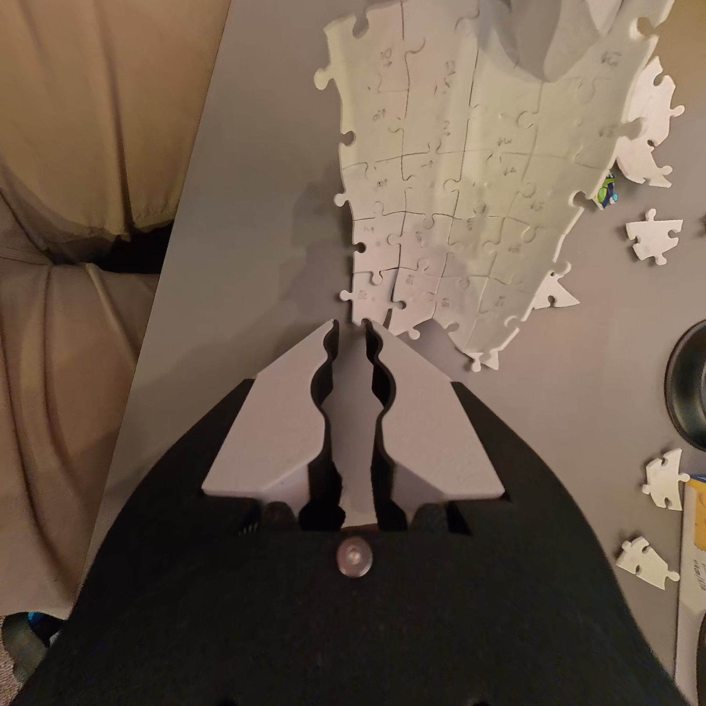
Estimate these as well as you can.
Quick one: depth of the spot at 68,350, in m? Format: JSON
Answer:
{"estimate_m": 0.177}
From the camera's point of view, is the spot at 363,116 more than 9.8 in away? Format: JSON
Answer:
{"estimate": false}
